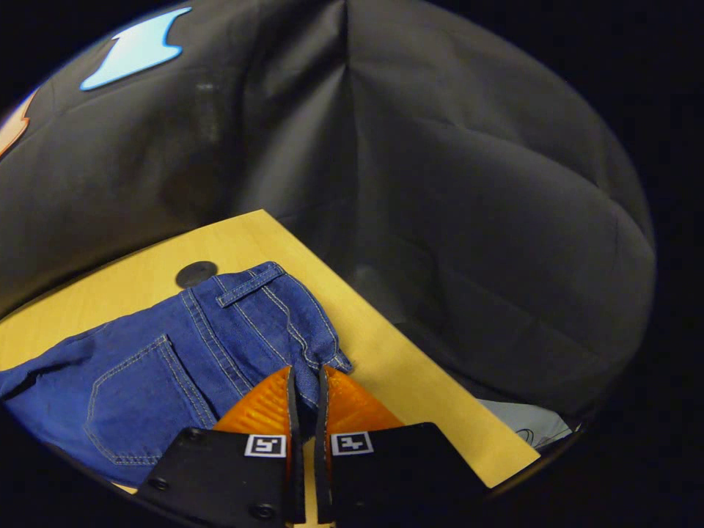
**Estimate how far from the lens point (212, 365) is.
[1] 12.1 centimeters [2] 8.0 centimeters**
[1] 12.1 centimeters

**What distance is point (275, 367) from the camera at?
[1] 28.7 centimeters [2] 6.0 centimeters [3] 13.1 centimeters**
[3] 13.1 centimeters

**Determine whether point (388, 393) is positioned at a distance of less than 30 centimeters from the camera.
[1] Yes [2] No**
[1] Yes

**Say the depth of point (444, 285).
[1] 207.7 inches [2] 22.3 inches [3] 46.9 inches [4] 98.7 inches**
[2] 22.3 inches

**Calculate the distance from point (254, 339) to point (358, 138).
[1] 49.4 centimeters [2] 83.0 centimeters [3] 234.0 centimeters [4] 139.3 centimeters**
[1] 49.4 centimeters

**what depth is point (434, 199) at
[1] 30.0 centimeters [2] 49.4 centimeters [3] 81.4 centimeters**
[2] 49.4 centimeters

